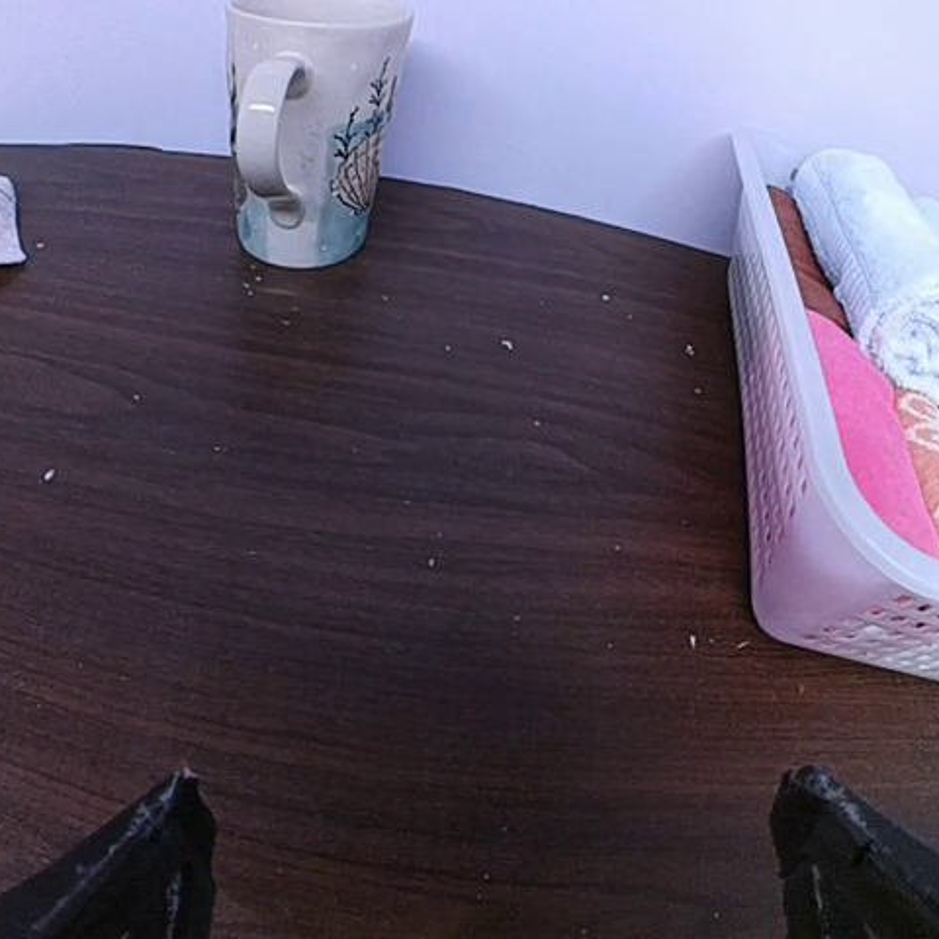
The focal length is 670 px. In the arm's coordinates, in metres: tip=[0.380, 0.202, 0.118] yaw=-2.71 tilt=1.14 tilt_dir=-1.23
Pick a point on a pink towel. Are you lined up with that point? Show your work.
Pink towel: at (873, 439)
Spot straight below the gripper: (427, 880)
Error right in the picture ≈ 0.158 m
Error up in the picture ≈ 0.138 m
Picture right, in the arm's axes = (cos(yaw), sin(yaw)) = (cos(-2.71), sin(-2.71)) = (-0.908, -0.418)
Picture up, in the arm's axes = (-sin(yaw), cos(yaw)) = (0.418, -0.908)
Move = error right · picture right + error up · picture up = 0.158 · (-0.908, -0.418) + 0.138 · (0.418, -0.908) = (-0.086, -0.191) m
Target = tip + move = (0.380, 0.202) + (-0.086, -0.191) = (0.294, 0.011) m
Length of the move = √((-0.086)² + (-0.191)²) = 0.209 m
Lined up (within 0.02 m)? 0.209 ≥ 0.02, so no
